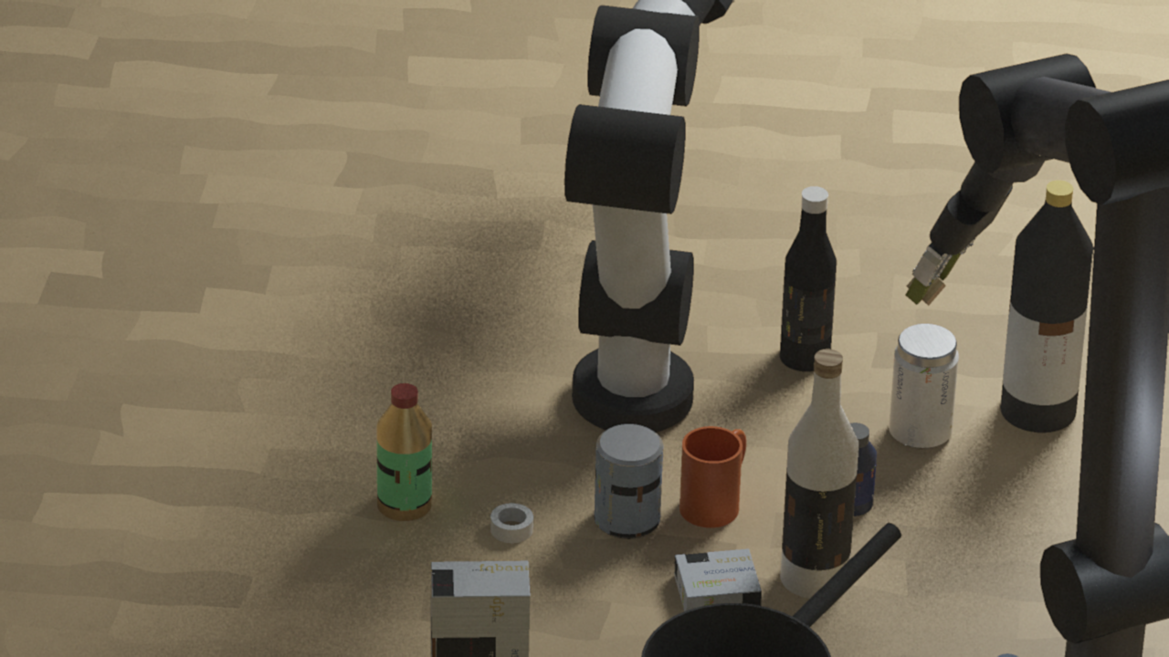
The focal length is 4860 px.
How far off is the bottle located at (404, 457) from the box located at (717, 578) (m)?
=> Around 0.37 m, point to point.
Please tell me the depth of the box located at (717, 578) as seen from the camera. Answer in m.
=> It's about 5.29 m away.
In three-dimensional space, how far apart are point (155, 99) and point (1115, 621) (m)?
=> Straight line: 1.63 m.
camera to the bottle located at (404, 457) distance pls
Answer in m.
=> I'd estimate 5.35 m.
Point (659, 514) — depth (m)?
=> Maybe 5.39 m.
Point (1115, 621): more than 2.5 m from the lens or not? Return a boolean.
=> true
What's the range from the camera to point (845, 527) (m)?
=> Its depth is about 5.26 m.
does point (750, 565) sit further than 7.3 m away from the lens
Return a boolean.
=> false
